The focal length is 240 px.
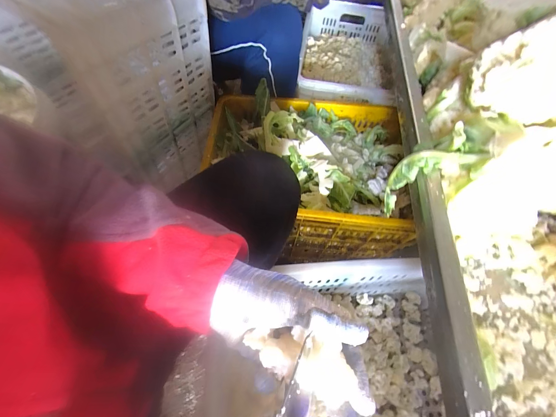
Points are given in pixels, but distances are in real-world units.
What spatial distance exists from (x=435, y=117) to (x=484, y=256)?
0.197 meters

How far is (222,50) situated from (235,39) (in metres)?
0.035

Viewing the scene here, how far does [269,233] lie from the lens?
39.4cm

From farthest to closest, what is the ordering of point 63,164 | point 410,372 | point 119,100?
point 410,372, point 119,100, point 63,164

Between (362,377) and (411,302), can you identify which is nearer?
(362,377)

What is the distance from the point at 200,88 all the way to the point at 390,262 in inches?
22.12

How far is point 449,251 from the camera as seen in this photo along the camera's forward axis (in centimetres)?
25.7

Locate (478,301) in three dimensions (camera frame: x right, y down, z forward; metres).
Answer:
(0.226, 0.104, 0.271)

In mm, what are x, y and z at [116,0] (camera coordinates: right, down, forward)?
(-221, -286, 331)

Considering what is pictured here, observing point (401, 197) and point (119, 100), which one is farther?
point (401, 197)

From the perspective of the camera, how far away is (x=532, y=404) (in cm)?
22.9

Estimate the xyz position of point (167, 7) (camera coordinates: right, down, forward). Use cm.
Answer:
(-19.0, -34.5, 41.4)

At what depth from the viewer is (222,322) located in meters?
0.184

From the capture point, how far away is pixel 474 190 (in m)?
0.303

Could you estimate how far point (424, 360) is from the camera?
0.560m

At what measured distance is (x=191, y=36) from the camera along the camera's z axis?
1.546 feet

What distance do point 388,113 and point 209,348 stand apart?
73.2cm

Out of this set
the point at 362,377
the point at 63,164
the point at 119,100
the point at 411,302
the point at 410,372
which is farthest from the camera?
the point at 411,302

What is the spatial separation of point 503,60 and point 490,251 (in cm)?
21.8

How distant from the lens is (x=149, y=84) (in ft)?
1.409

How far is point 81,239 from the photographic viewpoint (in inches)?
7.99

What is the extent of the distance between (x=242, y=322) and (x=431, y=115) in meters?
0.372

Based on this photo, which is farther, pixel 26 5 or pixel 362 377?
pixel 26 5
